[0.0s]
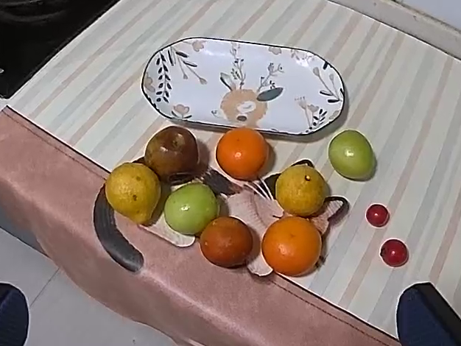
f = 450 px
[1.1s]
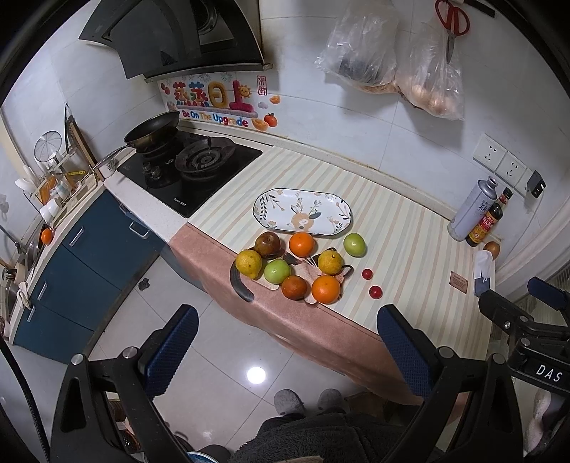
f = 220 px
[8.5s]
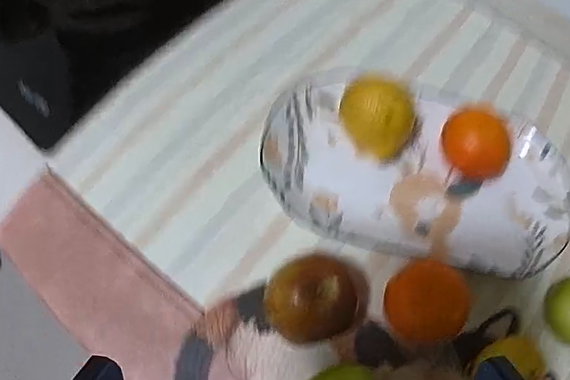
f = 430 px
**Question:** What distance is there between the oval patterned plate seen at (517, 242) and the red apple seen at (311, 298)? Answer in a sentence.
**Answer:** The straight-line distance between the oval patterned plate seen at (517, 242) and the red apple seen at (311, 298) is 19.2 centimeters.

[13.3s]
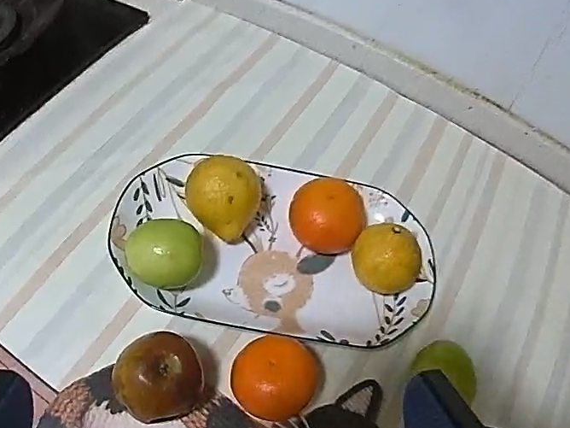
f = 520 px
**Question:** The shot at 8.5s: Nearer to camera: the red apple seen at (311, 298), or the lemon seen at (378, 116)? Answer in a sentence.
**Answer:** Of the red apple seen at (311, 298) and the lemon seen at (378, 116), the shallower in depth is the red apple.

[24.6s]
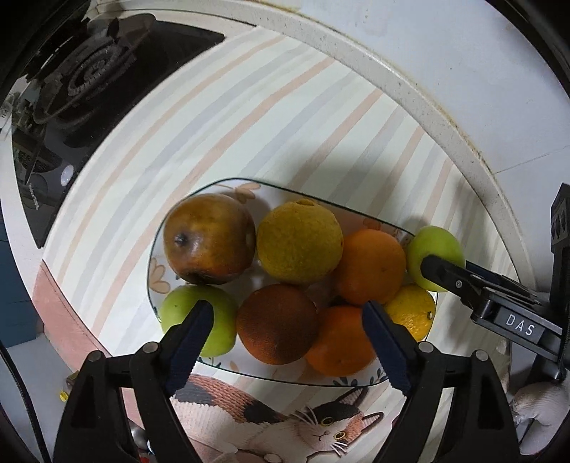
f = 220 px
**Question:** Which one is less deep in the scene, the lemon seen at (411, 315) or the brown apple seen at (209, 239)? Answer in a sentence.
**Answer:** Comparing the lemon seen at (411, 315) and the brown apple seen at (209, 239), the smaller distance from the camera belongs to the brown apple.

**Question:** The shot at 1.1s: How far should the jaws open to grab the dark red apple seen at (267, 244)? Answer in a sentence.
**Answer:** A gripper closing on the dark red apple seen at (267, 244) needs an opening of about 6.4 centimeters.

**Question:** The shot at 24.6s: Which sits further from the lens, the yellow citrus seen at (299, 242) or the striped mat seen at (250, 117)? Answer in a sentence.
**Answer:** Seen from the camera, of the striped mat seen at (250, 117) and the yellow citrus seen at (299, 242) the further one is the striped mat.

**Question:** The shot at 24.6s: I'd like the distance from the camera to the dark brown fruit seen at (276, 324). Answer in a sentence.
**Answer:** Seen from the camera, the dark brown fruit seen at (276, 324) lies at a depth of 12.8 centimeters.

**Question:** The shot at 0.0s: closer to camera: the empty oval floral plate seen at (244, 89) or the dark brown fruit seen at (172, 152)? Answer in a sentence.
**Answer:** When the empty oval floral plate seen at (244, 89) and the dark brown fruit seen at (172, 152) are compared by distance to the camera, the closer is the dark brown fruit.

